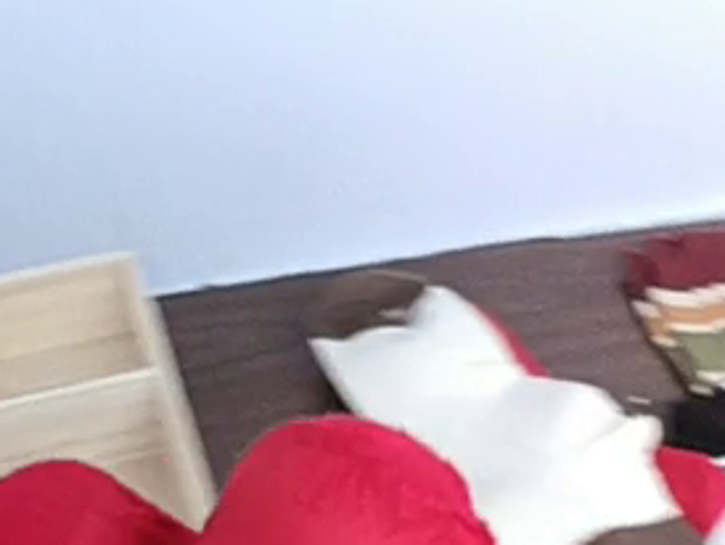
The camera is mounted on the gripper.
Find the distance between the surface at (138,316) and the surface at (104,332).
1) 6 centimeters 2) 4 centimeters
1) 6 centimeters
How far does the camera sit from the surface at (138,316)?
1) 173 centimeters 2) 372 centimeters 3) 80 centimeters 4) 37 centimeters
4) 37 centimeters
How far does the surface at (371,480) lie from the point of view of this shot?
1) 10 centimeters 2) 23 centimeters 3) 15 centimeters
1) 10 centimeters
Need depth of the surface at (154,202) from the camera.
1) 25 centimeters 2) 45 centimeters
2) 45 centimeters
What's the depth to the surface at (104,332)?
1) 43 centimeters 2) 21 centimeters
1) 43 centimeters
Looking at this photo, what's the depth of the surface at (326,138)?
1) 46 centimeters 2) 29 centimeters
1) 46 centimeters
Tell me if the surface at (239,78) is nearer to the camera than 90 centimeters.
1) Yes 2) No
1) Yes
